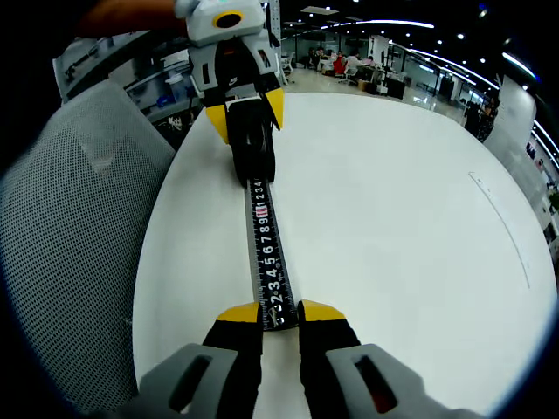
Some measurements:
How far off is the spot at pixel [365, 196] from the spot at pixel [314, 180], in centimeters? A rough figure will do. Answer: 6 cm.
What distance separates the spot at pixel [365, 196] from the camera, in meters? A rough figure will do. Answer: 0.19 m.
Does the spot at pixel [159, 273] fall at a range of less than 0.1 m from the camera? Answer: No.
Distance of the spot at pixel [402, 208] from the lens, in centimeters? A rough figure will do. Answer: 18 cm.
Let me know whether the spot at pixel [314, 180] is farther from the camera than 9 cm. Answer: Yes.
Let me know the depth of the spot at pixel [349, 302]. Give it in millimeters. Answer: 124 mm.
